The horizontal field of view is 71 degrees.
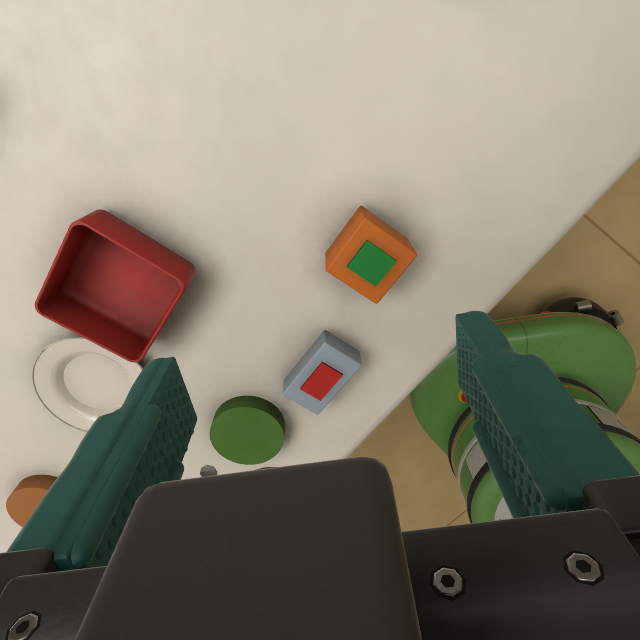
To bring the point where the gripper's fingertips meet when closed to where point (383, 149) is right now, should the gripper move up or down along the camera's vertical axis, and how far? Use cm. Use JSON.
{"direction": "up", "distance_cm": 15.8}

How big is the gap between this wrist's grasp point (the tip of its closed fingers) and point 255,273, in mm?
277

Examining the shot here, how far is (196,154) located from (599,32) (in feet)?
1.058

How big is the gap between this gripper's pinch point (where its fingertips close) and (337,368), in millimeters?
280

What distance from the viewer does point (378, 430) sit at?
147.7cm

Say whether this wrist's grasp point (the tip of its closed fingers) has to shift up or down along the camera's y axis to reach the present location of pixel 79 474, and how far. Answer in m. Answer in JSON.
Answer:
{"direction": "down", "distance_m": 0.020}

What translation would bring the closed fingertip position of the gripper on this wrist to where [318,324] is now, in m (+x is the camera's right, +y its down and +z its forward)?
(-0.001, -0.013, 0.288)

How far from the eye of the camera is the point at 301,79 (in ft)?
1.145

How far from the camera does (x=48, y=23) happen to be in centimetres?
33.2

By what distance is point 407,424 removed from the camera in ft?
4.810

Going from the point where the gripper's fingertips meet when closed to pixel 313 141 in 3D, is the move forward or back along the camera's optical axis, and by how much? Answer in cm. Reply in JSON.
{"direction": "forward", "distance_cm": 21.2}

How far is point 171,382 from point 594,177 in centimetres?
39.3

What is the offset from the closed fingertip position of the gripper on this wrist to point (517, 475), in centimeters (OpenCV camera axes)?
(4.7, 1.9, -5.2)

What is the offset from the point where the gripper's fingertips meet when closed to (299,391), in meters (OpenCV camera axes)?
(-0.020, 0.054, 0.290)

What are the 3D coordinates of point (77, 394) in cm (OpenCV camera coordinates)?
(-25.7, 7.9, 47.7)

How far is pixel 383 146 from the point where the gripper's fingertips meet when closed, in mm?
272

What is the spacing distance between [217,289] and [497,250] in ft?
0.862

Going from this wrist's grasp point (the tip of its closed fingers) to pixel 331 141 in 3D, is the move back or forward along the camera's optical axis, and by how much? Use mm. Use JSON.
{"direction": "forward", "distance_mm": 212}

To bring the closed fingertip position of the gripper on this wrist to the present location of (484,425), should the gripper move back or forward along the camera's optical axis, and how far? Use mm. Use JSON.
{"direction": "back", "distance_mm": 28}

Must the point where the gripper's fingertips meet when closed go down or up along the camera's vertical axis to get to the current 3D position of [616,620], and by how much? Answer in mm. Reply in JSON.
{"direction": "down", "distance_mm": 18}
